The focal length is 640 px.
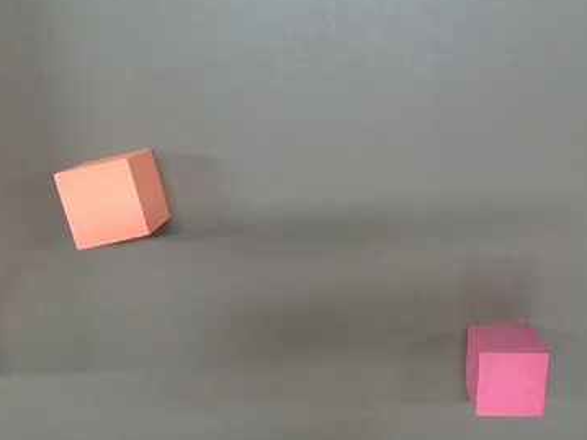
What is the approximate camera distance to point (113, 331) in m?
0.60

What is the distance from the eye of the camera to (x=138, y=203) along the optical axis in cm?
50.5

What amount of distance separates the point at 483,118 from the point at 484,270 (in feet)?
0.44

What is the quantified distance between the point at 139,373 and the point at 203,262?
0.13 metres

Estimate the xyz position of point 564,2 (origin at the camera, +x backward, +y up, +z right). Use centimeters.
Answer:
(-49.4, 17.7, 22.0)

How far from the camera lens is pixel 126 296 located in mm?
591

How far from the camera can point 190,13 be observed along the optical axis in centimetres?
52.8

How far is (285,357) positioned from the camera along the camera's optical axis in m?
0.59

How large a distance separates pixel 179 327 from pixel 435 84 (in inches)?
12.41

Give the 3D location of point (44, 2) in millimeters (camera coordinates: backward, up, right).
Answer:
(-538, 175, -199)

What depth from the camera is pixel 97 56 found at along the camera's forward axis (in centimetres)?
54.4

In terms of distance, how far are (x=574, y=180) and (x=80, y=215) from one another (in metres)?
0.41

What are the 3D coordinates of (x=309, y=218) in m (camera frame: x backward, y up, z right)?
(-0.557, 0.001, 0.015)

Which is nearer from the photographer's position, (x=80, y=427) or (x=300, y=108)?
(x=300, y=108)

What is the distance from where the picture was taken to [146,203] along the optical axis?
521 mm

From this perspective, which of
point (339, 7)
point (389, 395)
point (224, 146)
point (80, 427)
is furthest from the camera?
point (80, 427)

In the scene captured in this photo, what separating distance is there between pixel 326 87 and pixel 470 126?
12.5 cm

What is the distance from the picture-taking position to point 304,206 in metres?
0.56

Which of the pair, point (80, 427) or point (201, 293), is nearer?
point (201, 293)

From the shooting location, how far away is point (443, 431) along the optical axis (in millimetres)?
592

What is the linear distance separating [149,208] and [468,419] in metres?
0.35

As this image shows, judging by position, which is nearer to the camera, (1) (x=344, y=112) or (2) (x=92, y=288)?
(1) (x=344, y=112)

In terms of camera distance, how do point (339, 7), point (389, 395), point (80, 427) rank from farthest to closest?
1. point (80, 427)
2. point (389, 395)
3. point (339, 7)
